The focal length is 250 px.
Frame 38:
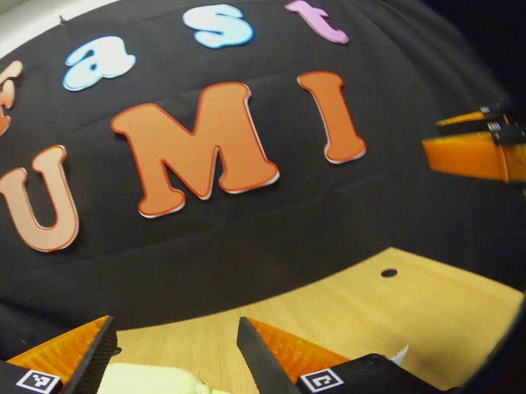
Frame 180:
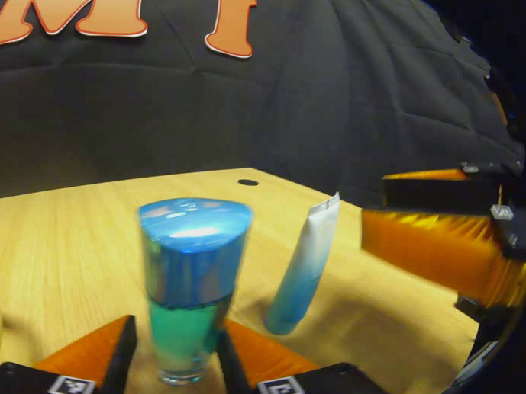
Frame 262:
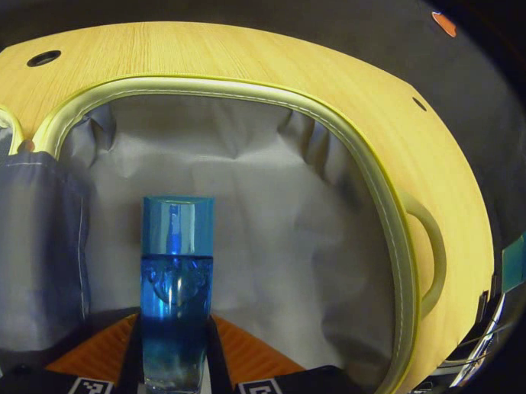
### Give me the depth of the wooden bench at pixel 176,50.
25.7 cm

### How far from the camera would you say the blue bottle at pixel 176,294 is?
10.8 cm

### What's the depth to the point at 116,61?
21.6 cm

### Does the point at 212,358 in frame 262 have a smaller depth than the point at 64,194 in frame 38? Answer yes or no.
yes

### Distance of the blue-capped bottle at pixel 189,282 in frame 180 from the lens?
7.8 cm

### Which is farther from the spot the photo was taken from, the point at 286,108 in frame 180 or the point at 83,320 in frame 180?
the point at 286,108 in frame 180

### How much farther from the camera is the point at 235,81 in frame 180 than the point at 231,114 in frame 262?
41.5 cm

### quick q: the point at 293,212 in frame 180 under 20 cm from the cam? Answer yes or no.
no

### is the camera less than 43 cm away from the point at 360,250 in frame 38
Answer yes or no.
no

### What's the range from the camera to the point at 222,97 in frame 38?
57.3 cm

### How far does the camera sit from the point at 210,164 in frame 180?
66.1 cm

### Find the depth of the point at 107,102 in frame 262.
12.6 cm

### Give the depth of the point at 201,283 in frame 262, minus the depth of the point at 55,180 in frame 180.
-25.8 cm

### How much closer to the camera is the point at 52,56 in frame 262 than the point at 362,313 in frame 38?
31.2 cm

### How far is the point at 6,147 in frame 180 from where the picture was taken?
25.9 cm

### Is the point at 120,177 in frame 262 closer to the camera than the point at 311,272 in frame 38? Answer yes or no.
yes

